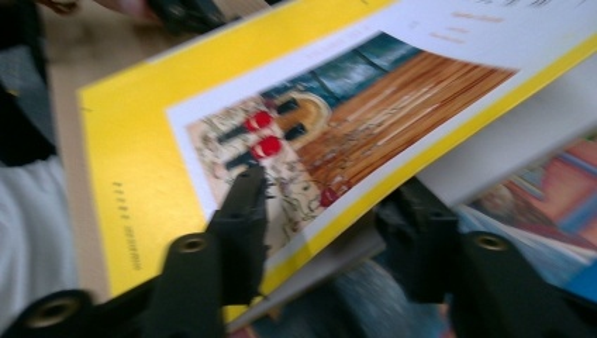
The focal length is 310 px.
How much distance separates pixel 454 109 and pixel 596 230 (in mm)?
73

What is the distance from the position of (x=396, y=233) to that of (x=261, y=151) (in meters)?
0.069

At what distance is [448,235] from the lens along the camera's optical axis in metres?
0.068

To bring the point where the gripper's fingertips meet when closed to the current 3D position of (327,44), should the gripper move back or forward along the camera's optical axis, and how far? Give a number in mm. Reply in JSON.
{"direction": "forward", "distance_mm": 61}

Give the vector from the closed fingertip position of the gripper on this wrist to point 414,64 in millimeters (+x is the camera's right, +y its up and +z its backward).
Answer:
(46, 58, -31)

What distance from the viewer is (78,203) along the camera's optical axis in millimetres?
204

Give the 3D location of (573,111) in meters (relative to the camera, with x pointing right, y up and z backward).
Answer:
(0.179, 0.038, -0.196)

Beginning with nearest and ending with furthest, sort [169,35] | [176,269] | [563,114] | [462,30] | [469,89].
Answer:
[176,269], [469,89], [462,30], [563,114], [169,35]

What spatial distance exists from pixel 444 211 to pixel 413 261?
0.044ft

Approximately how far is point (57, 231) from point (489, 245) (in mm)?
300

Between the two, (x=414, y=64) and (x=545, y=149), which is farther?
(x=545, y=149)

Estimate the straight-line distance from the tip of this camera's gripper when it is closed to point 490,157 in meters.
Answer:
0.135

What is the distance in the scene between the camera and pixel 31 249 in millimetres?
225

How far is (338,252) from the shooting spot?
0.140m

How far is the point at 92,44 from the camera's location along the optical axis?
289mm

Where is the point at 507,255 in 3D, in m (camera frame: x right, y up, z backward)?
(0.043, -0.017, -0.061)

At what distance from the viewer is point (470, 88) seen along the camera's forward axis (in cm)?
13.8

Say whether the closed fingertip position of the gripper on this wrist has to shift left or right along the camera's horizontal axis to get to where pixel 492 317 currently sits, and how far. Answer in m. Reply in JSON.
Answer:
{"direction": "right", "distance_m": 0.023}

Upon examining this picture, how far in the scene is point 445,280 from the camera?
2.78 inches

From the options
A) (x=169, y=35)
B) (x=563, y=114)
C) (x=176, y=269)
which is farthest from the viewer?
(x=169, y=35)

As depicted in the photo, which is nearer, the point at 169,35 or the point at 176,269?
the point at 176,269

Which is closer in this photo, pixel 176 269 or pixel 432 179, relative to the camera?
pixel 176 269

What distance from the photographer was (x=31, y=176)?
27.9 centimetres

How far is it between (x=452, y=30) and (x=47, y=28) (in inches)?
14.83

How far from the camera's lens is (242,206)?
7.6 cm

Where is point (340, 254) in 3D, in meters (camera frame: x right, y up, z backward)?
(0.020, -0.038, -0.140)

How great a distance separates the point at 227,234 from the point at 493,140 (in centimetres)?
19.0
